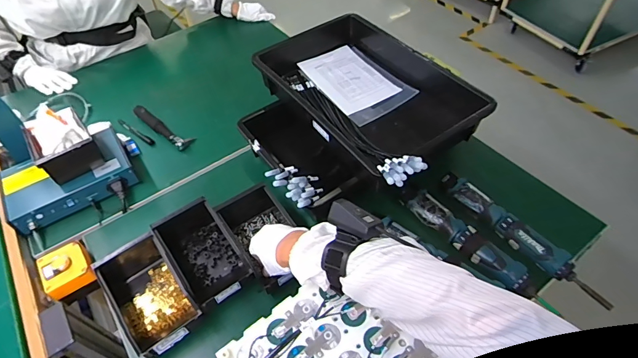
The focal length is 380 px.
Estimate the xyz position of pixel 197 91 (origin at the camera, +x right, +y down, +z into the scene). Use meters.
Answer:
(-0.322, -0.233, 1.023)

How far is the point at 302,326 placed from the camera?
465mm

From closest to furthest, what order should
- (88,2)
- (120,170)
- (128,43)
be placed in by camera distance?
(120,170)
(88,2)
(128,43)

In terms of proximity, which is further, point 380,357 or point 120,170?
point 120,170

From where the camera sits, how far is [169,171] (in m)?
0.844

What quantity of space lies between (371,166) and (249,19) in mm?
817

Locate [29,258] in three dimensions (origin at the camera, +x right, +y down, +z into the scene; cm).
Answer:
(-51.9, 14.3, 68.9)

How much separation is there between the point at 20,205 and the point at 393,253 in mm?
718

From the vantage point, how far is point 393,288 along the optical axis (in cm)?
39.3

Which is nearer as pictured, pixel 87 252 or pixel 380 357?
pixel 380 357

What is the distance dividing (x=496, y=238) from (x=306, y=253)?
1.291 ft

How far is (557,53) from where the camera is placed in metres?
2.251

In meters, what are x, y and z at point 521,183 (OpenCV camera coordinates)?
(0.422, 0.010, 0.802)

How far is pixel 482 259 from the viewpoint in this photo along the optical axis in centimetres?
65.2

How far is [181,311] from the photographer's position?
24.93 inches

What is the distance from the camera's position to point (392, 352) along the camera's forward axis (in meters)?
0.452

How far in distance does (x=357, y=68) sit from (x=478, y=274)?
521 millimetres

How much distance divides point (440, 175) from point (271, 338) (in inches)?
18.03

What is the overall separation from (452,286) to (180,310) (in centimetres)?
46.3

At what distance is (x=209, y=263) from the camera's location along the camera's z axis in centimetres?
69.0

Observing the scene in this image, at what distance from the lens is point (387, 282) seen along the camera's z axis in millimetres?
398

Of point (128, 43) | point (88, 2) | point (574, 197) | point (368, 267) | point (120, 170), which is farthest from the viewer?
point (574, 197)

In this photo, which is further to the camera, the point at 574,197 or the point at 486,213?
the point at 574,197
